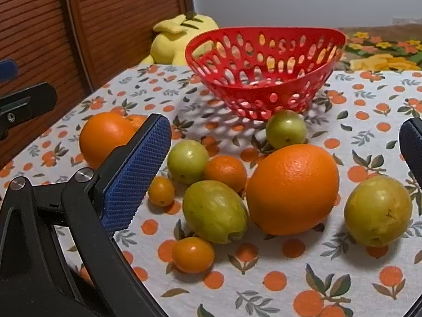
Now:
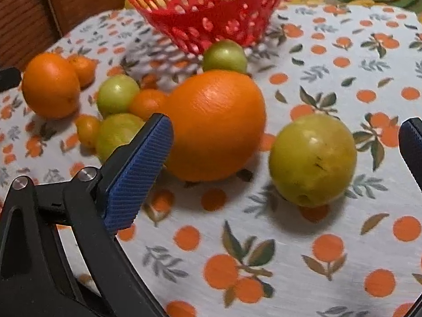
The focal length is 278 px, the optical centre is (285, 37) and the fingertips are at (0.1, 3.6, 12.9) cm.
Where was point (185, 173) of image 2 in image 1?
[275, 230]
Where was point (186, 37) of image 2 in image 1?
[250, 107]
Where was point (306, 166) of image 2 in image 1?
[380, 216]
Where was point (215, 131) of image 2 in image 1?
[308, 196]
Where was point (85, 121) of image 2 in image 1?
[157, 182]
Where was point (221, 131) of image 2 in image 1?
[313, 195]
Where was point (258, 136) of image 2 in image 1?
[334, 197]
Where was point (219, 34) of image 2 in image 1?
[279, 105]
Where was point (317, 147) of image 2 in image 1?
[388, 202]
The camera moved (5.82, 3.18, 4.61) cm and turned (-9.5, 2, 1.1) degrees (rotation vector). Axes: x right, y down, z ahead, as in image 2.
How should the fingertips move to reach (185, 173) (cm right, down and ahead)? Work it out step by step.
In image 1: (275, 230)
Lens distortion: too large to triangulate
Depth ≈ 16.5 cm
Right of the camera ≈ -6.8 cm
Down from the camera ≈ 9.3 cm
From the fingertips = (right, down, depth) − fingertips = (-6.8, 9.3, 16.5) − (0.1, 3.6, 12.9) = (-6.9, 5.7, 3.6) cm
Between the fingers? no
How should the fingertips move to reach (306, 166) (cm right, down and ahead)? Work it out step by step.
In image 1: (380, 216)
Lens distortion: too large to triangulate
Depth ≈ 15.2 cm
Right of the camera ≈ 1.3 cm
Down from the camera ≈ 7.7 cm
From the fingertips = (right, down, depth) − fingertips = (1.3, 7.7, 15.2) − (0.1, 3.6, 12.9) = (1.2, 4.1, 2.3) cm
Between the fingers? no
